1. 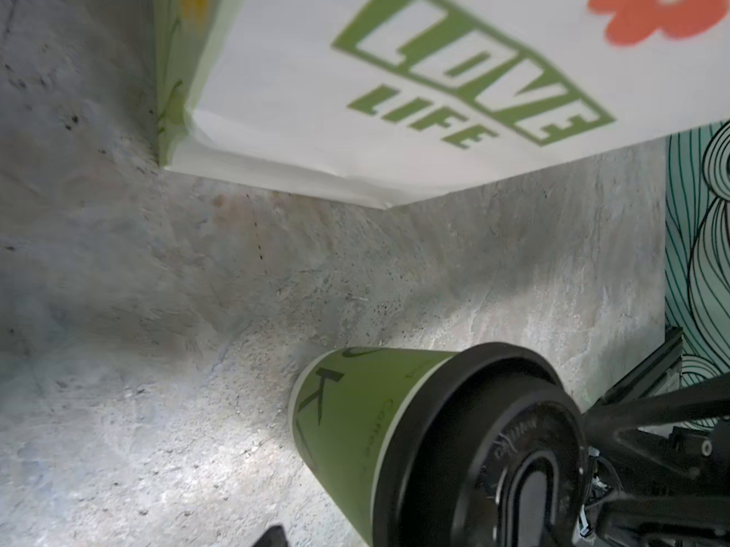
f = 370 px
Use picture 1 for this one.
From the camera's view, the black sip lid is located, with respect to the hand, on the right.
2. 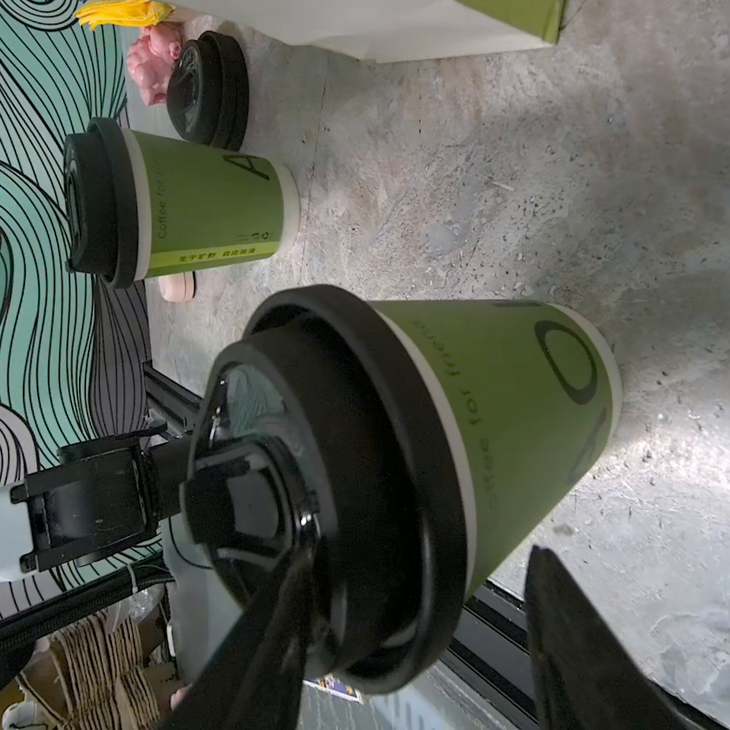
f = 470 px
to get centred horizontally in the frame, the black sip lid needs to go right.
